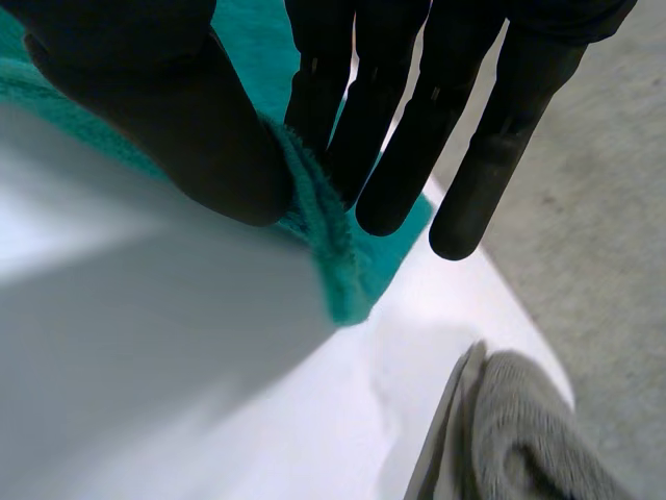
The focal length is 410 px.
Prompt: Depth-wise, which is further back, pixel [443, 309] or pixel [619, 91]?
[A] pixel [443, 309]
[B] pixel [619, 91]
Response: B

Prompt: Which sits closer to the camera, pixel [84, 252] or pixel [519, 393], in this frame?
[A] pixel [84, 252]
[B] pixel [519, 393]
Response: A

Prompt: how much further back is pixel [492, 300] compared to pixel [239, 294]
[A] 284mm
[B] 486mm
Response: A

